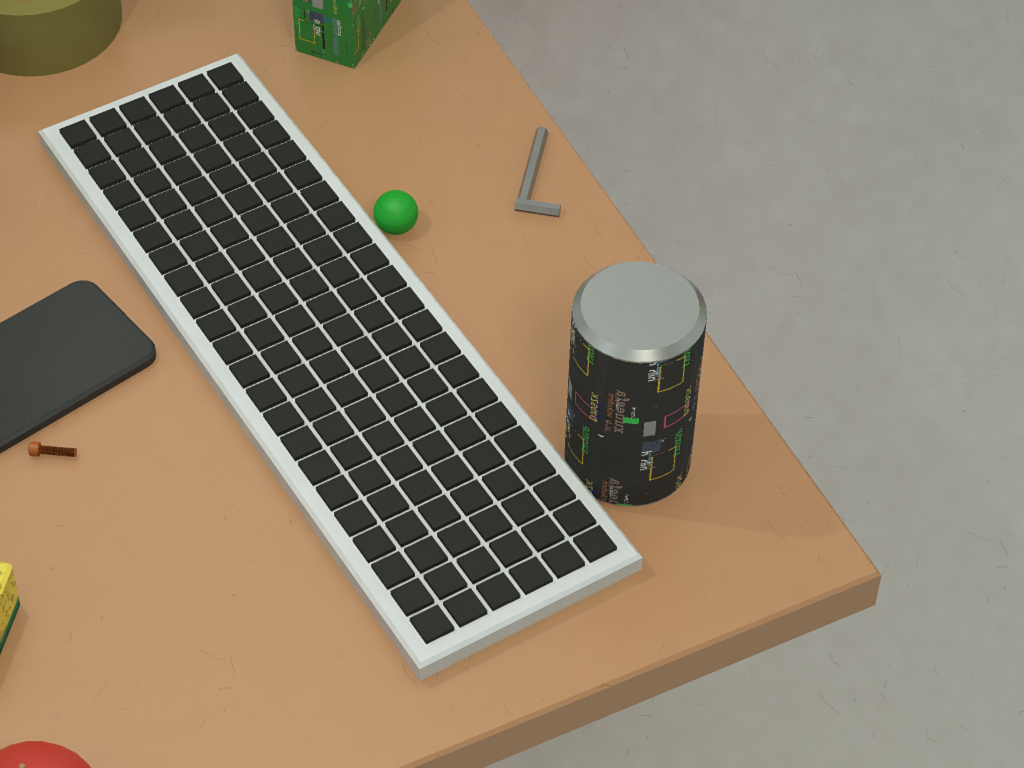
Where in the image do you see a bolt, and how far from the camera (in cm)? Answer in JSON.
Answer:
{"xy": [50, 450], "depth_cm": 133.3}

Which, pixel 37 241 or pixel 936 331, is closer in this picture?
pixel 37 241

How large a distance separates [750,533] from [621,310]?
0.147m

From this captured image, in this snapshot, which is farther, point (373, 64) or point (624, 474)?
point (373, 64)

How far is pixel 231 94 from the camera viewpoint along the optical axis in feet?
4.895

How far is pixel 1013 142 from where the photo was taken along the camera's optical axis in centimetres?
266.7

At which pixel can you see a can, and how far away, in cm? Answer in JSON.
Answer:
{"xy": [634, 381], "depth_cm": 124.1}

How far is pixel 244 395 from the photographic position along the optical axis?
53.07 inches

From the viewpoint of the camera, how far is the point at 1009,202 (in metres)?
2.610

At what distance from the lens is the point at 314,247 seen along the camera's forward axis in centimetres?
141.4

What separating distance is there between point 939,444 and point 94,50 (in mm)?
1117

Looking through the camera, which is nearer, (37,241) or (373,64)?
(37,241)

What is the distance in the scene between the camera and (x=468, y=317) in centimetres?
140.5

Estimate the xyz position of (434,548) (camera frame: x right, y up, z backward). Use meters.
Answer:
(-0.039, -0.082, -1.282)

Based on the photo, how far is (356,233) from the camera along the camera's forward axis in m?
1.421

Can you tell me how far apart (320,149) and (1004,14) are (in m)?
1.484

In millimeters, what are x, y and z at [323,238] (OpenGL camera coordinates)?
(-104, 81, -1418)

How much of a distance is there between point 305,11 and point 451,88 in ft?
0.319

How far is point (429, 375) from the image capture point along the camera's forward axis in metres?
1.355
